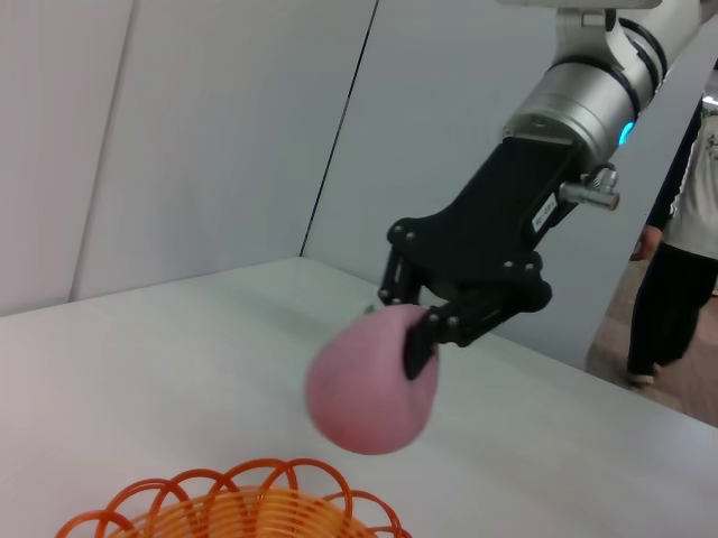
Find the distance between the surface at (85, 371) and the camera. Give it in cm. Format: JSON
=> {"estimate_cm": 45.6}
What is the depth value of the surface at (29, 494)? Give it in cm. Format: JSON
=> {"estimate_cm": 33.0}
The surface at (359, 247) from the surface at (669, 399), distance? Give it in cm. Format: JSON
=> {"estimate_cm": 199.1}
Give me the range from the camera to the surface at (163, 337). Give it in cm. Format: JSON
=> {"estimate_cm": 54.2}
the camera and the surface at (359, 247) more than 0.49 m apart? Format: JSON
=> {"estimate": true}
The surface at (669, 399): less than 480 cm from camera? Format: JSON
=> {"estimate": true}
